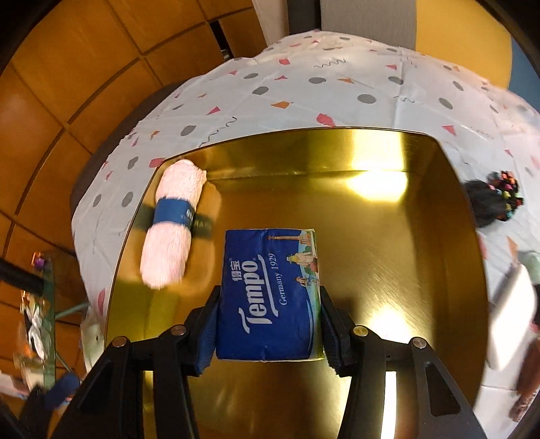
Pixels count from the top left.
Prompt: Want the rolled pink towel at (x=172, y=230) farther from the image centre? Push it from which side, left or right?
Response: right

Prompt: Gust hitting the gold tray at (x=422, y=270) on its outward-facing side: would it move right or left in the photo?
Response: left

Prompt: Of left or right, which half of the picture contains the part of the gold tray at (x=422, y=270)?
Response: right

